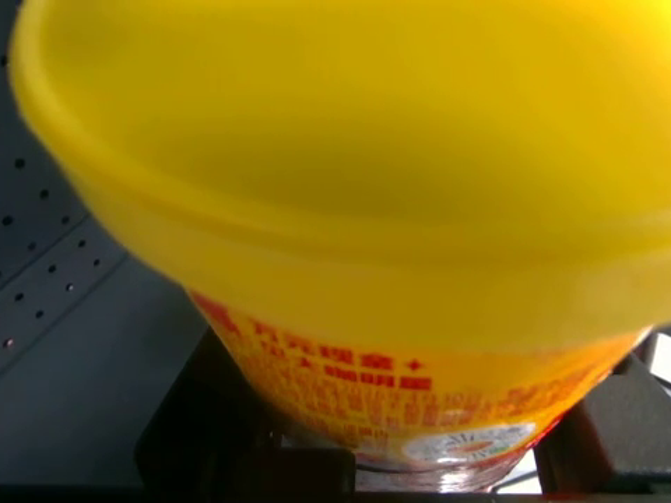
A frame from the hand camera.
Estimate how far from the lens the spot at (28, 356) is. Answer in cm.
I'd estimate 31.6 cm.
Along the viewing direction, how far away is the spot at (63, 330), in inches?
About 12.9 in.
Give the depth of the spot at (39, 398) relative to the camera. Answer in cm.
It's about 30.0 cm away.
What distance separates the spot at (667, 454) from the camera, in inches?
The camera is 2.5 in from the spot at (667, 454).
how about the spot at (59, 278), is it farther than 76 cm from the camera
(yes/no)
no
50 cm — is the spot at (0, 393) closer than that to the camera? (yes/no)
yes
